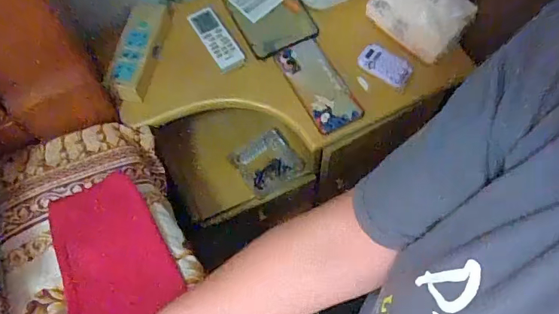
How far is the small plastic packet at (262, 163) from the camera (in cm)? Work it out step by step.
Opposite edges: (249, 141), (284, 188)
True size across the line of sight ≈ 10.8 cm
Size in the image = √((284 − 249)² + (188 − 141)²) = 59 px
Focal length ≈ 450 px
Depth = focal length × true size / size in the image = 450 × 10.8 / 59 = 82.4 cm
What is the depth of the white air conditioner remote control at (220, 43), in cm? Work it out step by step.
Opposite edges: (197, 10), (236, 67)
True size across the line of sight ≈ 11.1 cm
Size in the image = √((236 − 197)² + (67 − 10)²) = 69 px
Depth = focal length × true size / size in the image = 450 × 11.1 / 69 = 72.4 cm
